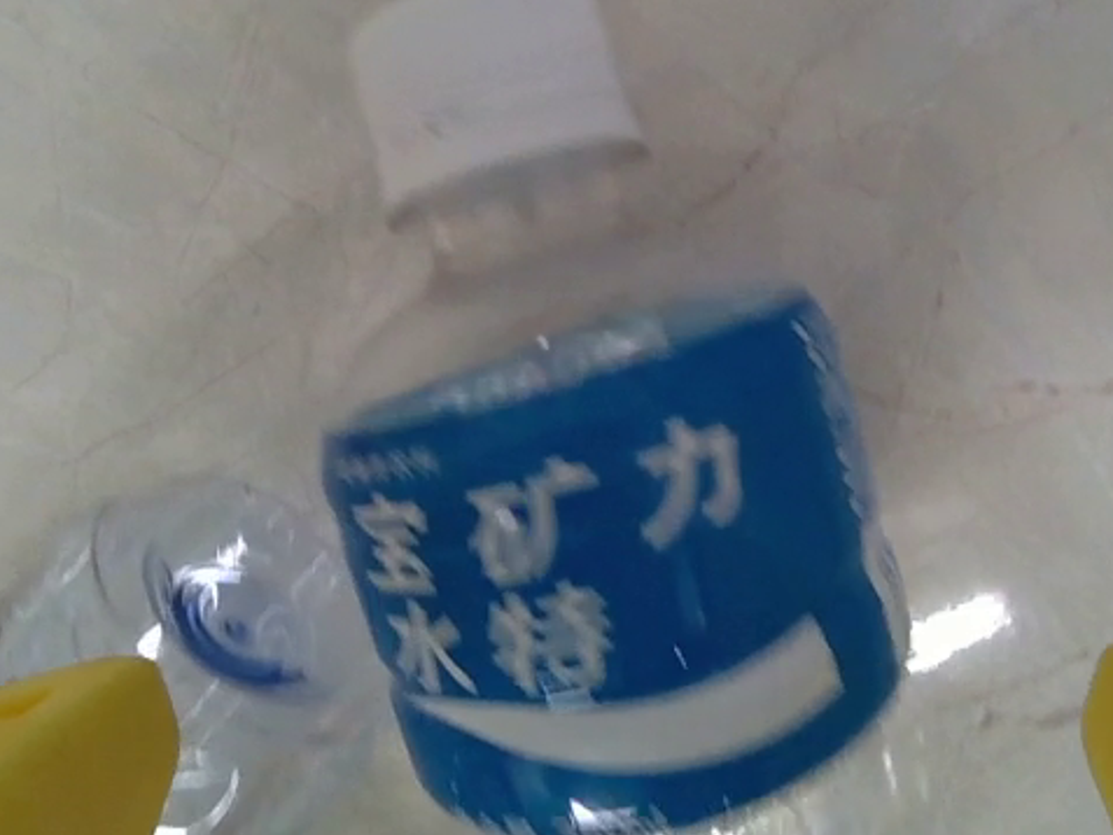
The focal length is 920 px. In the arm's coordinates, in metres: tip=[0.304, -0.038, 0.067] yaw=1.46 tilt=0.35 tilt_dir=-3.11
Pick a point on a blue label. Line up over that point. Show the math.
Blue label: pixel (617, 612)
Going straight down, the gripper lands at: (624, 695)
Offset right in the picture: about 0.000 m
Offset up in the picture: about 0.009 m
Picture right, in the arm's axes = (cos(yaw), sin(yaw)) = (cos(1.46), sin(1.46)) = (0.111, 0.994)
Picture up, in the arm's axes = (-sin(yaw), cos(yaw)) = (-0.994, 0.111)
Move = offset right * picture right + offset up * picture up = 0.000 * (0.111, 0.994) + 0.009 * (-0.994, 0.111) = (-0.009, 0.001) m
New position = tip + move = (0.304, -0.038) + (-0.009, 0.001) = (0.295, -0.037) m
Distance to move = sqrt((-0.009)^2 + 0.001^2) = 0.009 m
Lined up already (within 0.02 m)? 0.009 < 0.02, so yes
